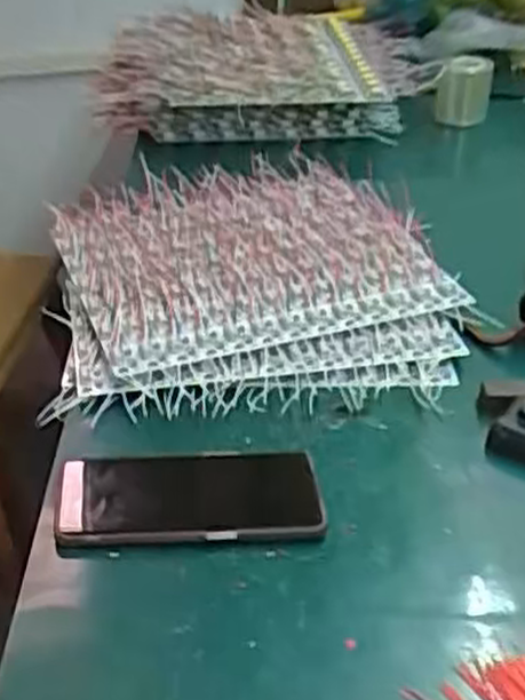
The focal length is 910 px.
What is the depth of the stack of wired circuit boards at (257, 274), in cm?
78.5
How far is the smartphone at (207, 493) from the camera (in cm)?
57.3
